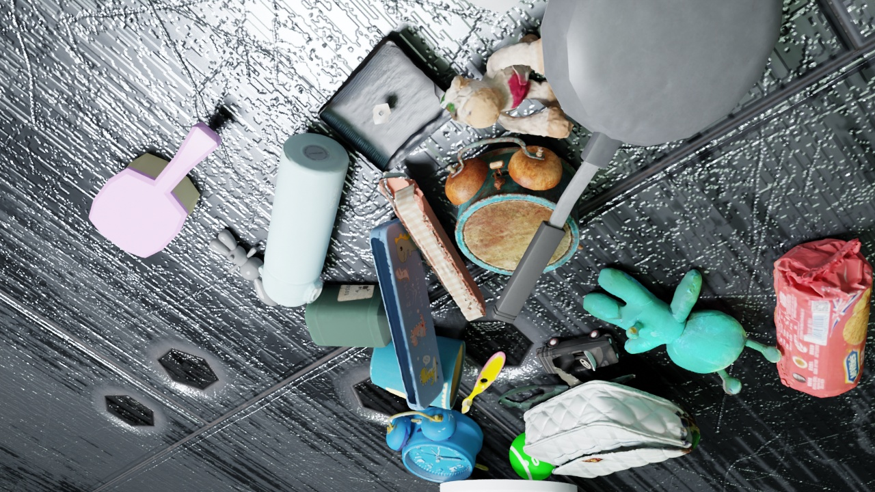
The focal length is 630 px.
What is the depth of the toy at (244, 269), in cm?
75.0
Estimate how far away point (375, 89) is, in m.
0.56
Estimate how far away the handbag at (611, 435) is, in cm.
76.1
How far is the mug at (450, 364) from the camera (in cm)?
78.3
